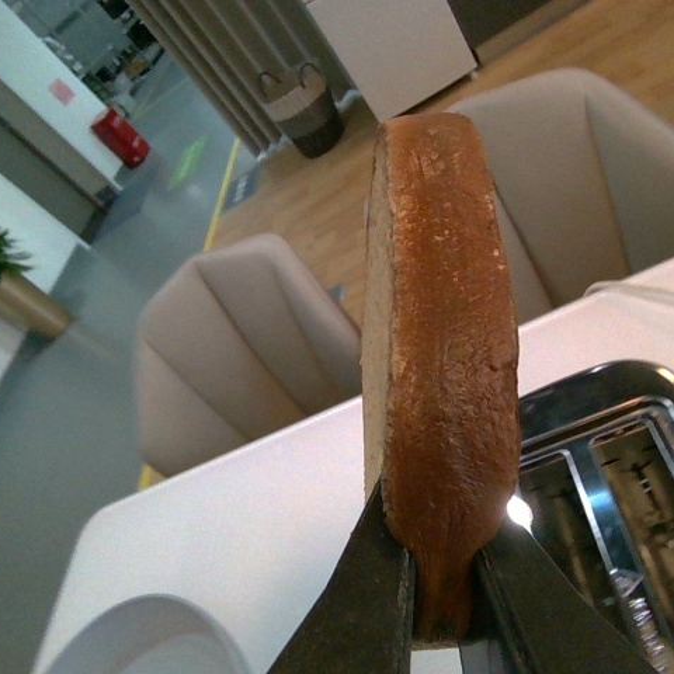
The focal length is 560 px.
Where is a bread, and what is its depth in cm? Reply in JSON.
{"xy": [443, 351], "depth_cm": 7.7}
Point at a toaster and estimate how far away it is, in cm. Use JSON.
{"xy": [650, 492], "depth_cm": 39.4}
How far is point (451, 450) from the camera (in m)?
0.074
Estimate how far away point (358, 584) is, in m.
0.067
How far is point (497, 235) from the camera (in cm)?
8.7
